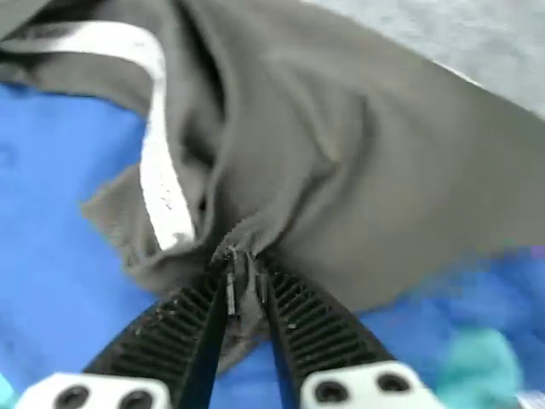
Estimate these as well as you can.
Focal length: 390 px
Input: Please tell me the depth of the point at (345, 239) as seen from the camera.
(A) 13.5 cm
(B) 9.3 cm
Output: (A)
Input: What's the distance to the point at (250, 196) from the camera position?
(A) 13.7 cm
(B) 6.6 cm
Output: (A)
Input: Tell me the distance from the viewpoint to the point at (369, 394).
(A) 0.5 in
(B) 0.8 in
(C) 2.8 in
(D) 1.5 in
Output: (C)
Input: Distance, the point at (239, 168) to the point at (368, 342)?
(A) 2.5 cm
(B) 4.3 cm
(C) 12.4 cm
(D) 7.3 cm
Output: (D)
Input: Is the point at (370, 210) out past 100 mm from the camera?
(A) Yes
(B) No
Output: (A)
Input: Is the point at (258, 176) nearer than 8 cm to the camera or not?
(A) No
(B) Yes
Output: (A)
